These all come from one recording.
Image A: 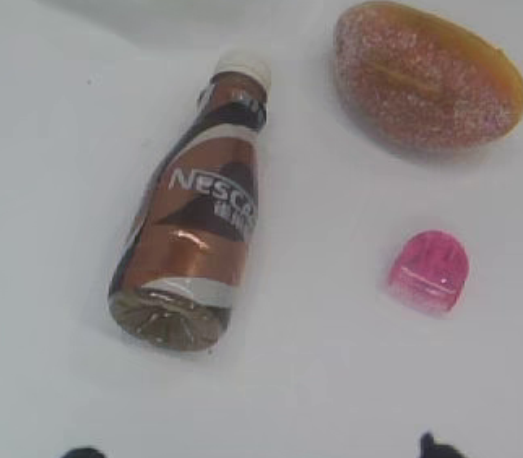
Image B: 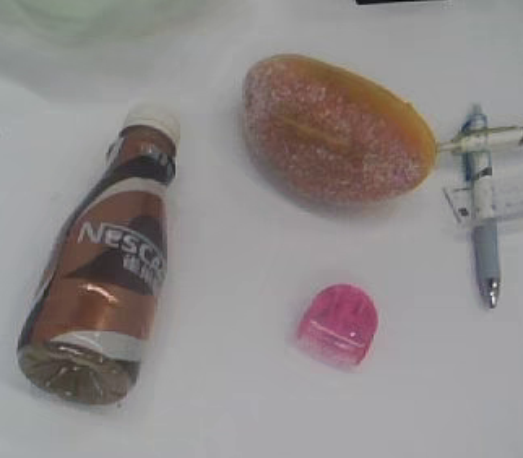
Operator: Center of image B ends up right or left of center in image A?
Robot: right
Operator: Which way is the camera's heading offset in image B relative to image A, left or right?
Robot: right
